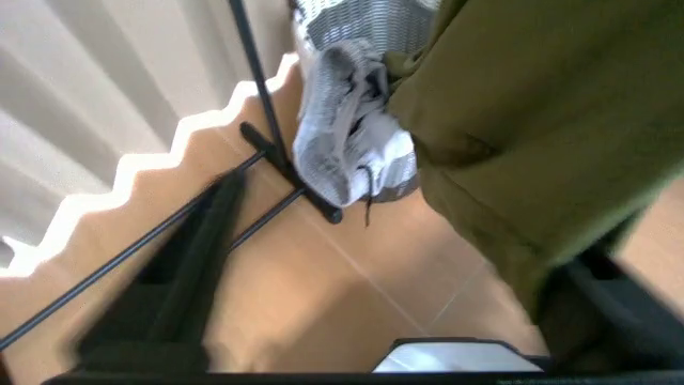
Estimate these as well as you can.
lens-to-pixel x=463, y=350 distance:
466 millimetres.
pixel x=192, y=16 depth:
759 millimetres.
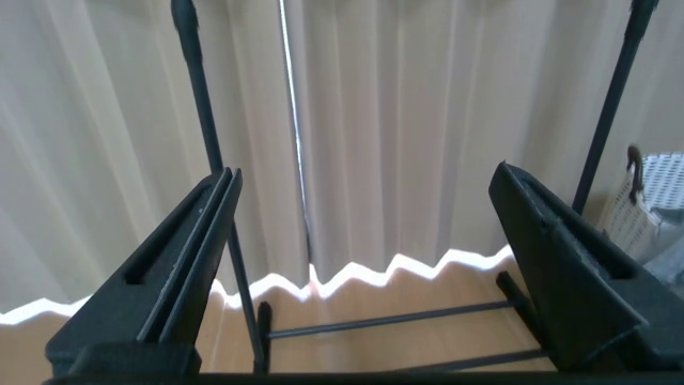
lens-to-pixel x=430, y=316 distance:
989 millimetres.
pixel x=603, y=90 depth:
893 millimetres.
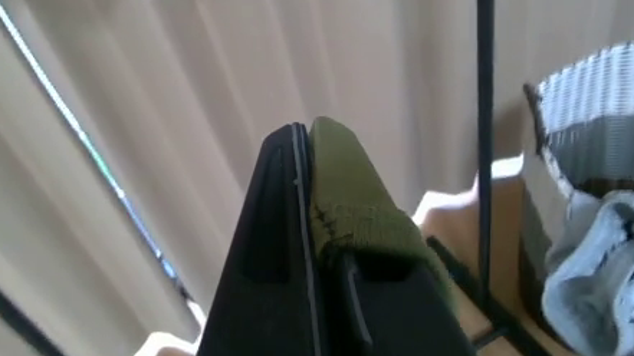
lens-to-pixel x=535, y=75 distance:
1163 millimetres.
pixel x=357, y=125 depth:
1020 millimetres.
